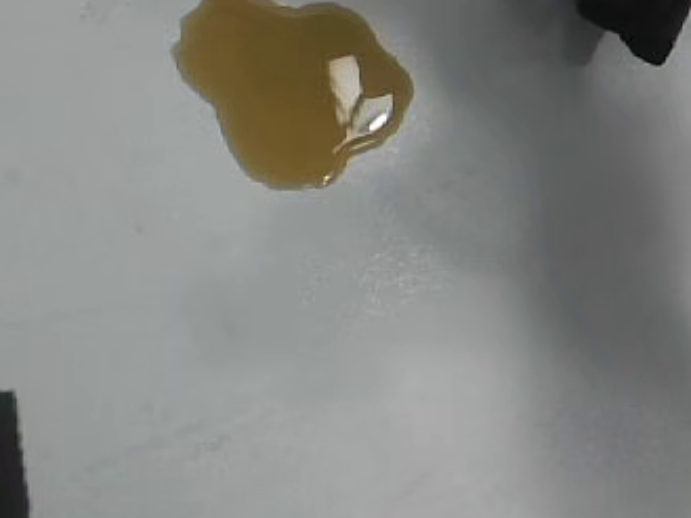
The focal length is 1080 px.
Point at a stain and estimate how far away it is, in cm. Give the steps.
Location: (303, 84)
Endpoints: (214, 106), (338, 6)
Span in pixels = √((338 - 214)² + (106 - 6)²) = 159 px
Real span ≈ 4.6 cm
Distance from the camera = focal length · real span / span in pixels = 1080 · 4.6 / 159 = 31.2 cm
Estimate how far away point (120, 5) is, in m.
0.288
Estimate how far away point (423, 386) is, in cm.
34.1
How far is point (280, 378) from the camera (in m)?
0.319
